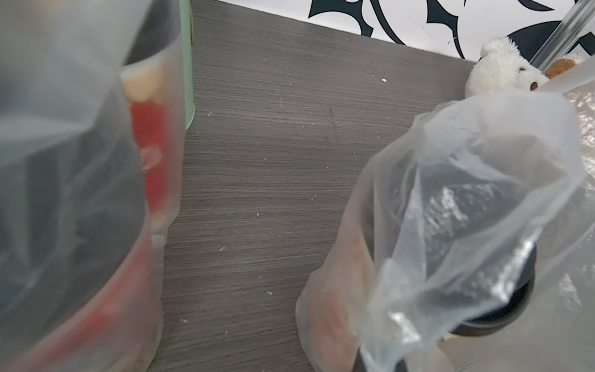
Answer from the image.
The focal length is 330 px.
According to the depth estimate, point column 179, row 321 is 27 centimeters from the camera.
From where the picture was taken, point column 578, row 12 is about 57 centimeters away.
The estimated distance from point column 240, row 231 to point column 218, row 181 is 5 centimeters.
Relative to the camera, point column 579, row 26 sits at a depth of 58 centimeters.
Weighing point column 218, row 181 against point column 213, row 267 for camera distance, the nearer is point column 213, row 267.
